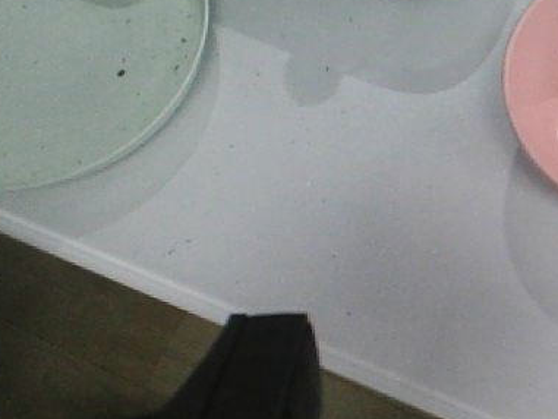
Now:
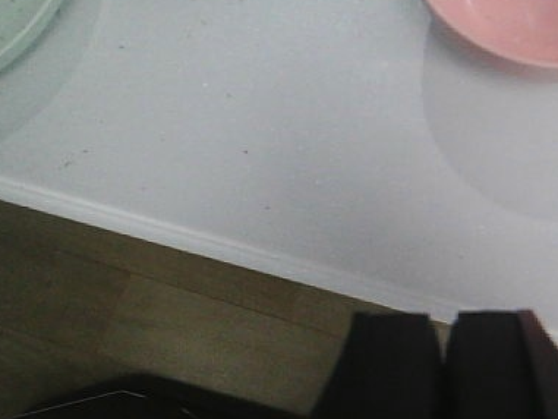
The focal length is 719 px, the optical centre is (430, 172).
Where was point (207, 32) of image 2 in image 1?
[309, 139]
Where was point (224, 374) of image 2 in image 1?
out of view
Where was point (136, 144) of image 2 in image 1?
[235, 239]
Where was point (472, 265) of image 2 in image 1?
[539, 395]
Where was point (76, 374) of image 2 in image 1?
[124, 404]
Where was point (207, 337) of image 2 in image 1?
hidden
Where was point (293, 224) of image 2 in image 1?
[371, 334]
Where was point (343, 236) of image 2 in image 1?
[417, 351]
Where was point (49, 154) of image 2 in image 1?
[155, 241]
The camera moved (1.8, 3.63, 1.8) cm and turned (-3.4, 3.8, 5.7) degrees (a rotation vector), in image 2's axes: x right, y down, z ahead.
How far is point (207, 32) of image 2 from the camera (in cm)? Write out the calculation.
Match in image 1: (309, 139)
Lens distortion: small
Without the rotation = (309, 139) rotated by (3.4, -3.8, -5.7) degrees = (254, 110)
Disparity in y = 110 − 32 = 78 px
Pixels from centre = 110 − 172 = -62 px
Depth = (focal length × move down − pixels from centre × move ahead) / disparity = (719 × 3.63 − (-62) × 1.8) / 78 = (2609.97 − (-111.6)) / 78 = 2721.57 / 78 = 34.9 cm
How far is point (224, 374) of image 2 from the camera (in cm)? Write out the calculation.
Match in image 1: out of view, so can't triangulate
Depth ≈ 103.7 cm
